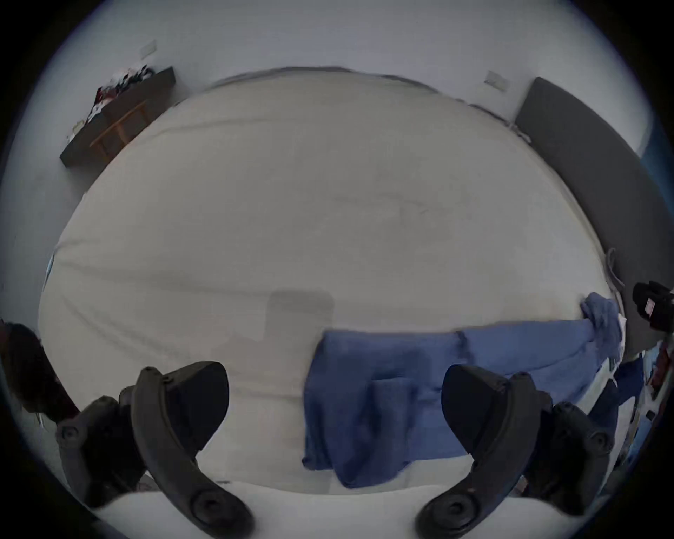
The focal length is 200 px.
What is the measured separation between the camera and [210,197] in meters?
0.213

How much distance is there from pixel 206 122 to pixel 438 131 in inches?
22.65

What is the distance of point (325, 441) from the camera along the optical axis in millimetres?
119

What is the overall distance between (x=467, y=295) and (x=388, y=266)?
0.091 m

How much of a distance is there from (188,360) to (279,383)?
0.085 m

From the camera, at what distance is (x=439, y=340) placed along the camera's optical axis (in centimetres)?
15.8

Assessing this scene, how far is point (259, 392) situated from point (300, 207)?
0.184 meters

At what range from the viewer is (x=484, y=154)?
36.0 centimetres

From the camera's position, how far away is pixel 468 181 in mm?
277

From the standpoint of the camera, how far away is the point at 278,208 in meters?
0.209

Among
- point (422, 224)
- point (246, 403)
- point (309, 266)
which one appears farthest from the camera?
point (422, 224)

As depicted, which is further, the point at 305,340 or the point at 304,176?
the point at 304,176

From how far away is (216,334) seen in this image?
0.469ft

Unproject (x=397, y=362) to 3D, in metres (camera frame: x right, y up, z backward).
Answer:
(0.050, -0.077, -0.150)

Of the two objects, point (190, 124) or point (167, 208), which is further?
point (190, 124)

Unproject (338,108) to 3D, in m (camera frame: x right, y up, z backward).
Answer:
(0.002, 0.386, -0.373)

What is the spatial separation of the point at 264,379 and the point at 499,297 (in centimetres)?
25.3

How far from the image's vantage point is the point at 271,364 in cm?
13.8

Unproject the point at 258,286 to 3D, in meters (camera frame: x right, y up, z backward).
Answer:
(-0.069, -0.014, -0.166)

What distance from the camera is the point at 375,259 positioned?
188 millimetres

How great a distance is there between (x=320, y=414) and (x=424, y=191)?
0.285 meters

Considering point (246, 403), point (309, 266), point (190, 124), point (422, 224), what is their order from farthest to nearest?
point (190, 124) → point (422, 224) → point (309, 266) → point (246, 403)

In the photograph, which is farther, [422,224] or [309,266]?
[422,224]
